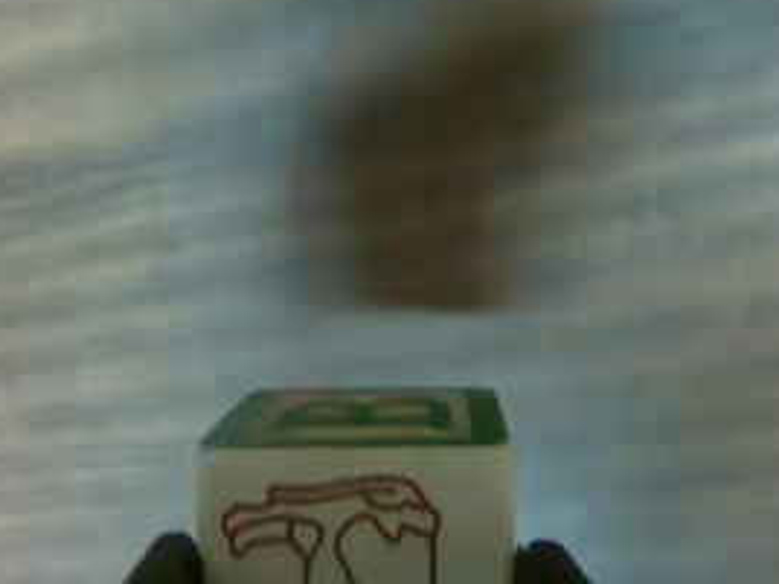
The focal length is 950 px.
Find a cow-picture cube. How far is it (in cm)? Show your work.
Position in the image: (358, 477)
Opposite edges: (207, 579), (510, 579)
Apparent size = 510 - 207 = 303 px
Real size ≈ 2.7 cm
Depth = focal length · real size / apparent size = 950 · 2.7 / 303 = 8.5 cm
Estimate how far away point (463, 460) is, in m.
0.086
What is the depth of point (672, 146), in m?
0.132
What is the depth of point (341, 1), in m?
0.131
